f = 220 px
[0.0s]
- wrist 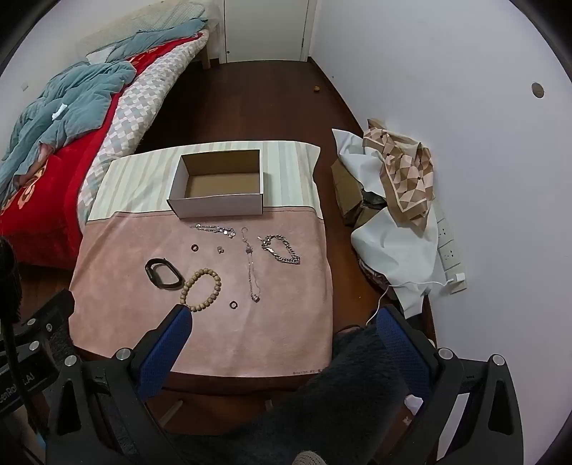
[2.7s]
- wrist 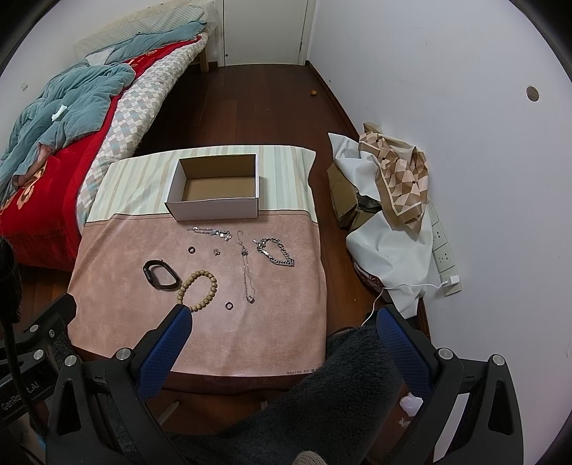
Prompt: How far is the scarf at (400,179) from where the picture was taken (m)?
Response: roughly 0.726 m

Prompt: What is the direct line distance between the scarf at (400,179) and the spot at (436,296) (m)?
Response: roughly 0.479 m

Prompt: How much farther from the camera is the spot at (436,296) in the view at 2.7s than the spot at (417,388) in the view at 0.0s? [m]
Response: 0.641 m

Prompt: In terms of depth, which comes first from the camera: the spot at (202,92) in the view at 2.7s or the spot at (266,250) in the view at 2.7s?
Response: the spot at (266,250) in the view at 2.7s

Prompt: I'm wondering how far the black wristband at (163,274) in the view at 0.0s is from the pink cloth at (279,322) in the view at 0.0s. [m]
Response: roughly 0.235 m

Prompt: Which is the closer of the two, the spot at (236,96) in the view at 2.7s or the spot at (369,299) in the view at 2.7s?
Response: the spot at (369,299) in the view at 2.7s

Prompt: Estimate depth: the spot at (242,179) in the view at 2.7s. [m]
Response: roughly 0.491 m

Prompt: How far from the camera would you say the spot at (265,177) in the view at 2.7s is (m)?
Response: roughly 0.503 m

